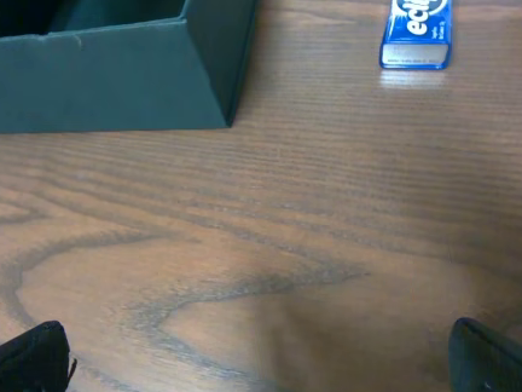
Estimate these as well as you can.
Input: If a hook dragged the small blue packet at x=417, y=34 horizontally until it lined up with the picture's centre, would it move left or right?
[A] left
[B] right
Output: A
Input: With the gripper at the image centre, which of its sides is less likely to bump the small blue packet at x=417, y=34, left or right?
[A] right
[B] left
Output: B
